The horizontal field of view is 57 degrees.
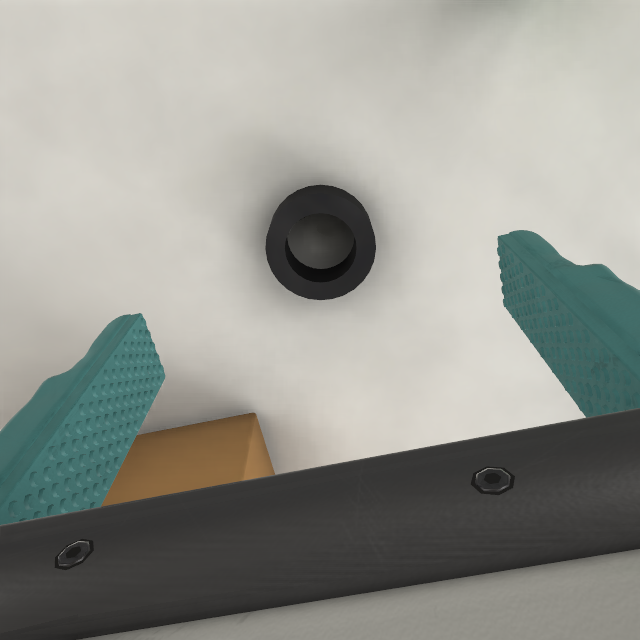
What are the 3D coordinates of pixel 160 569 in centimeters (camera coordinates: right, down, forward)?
(-1.8, 2.8, 6.6)

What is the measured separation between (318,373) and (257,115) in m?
0.106

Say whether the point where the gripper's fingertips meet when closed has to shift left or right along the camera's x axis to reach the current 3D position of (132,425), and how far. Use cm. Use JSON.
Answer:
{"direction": "left", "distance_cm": 5.2}

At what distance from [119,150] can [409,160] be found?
0.106 metres

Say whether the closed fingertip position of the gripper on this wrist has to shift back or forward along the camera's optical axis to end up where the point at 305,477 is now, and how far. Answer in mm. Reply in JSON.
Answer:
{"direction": "back", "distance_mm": 111}

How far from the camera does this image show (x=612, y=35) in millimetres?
200

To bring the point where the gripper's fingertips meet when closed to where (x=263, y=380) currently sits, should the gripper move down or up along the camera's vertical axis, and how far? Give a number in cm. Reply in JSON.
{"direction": "down", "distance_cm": 2.9}

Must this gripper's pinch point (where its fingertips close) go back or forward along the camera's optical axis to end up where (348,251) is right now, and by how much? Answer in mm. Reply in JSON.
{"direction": "forward", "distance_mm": 45}

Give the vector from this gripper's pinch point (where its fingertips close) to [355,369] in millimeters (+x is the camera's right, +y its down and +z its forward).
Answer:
(14, 24, 65)

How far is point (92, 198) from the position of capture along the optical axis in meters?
0.223

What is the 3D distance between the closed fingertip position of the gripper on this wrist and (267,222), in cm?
5.7

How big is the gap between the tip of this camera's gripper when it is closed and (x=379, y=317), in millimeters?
61

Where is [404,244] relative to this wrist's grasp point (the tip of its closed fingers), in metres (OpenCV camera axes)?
(0.032, -0.026, 0.044)

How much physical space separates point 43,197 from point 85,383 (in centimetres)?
10.9

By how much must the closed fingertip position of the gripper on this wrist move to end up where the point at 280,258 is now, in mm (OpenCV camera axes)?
(-15, -19, 30)

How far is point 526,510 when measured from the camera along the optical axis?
2.42 inches

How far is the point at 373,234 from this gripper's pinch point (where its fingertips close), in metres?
0.042

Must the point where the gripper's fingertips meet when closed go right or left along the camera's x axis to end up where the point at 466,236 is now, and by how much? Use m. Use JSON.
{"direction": "right", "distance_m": 0.056}

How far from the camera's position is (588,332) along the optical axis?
0.378ft

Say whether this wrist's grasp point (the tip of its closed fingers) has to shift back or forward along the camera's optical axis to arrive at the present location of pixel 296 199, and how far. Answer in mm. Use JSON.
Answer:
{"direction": "forward", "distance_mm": 21}
